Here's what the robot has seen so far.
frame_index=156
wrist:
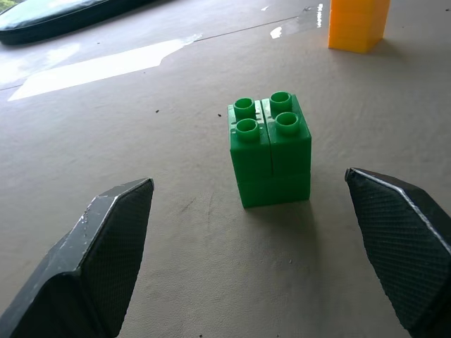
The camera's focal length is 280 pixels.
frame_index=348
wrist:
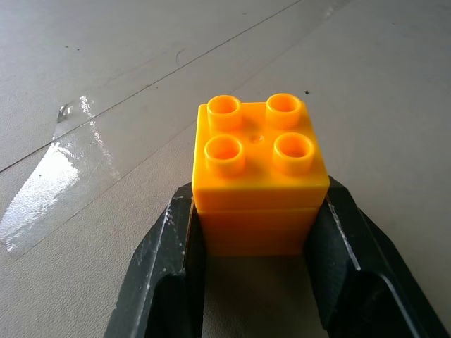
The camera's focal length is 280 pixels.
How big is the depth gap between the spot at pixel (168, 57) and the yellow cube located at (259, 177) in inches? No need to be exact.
4
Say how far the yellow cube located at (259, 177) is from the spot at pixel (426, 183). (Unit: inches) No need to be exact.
3
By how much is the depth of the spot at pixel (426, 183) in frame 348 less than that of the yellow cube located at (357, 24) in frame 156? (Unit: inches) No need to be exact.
4
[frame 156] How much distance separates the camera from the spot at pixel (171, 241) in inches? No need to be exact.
5
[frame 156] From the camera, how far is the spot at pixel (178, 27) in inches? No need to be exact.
14
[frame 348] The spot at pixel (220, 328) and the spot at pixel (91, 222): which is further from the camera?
spot at pixel (91, 222)
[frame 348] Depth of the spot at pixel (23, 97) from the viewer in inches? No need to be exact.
6
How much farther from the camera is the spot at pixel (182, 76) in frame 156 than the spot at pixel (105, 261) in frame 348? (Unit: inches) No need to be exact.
7
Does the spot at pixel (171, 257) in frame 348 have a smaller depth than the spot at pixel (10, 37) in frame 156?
Yes
